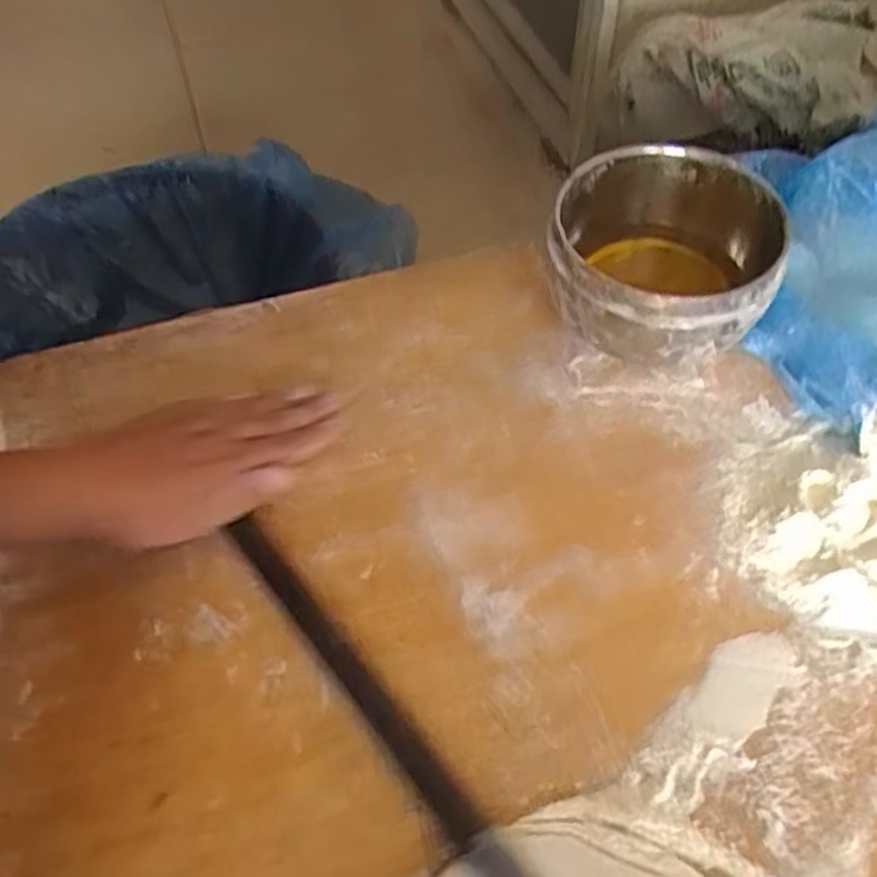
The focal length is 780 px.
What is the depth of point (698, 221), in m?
0.505
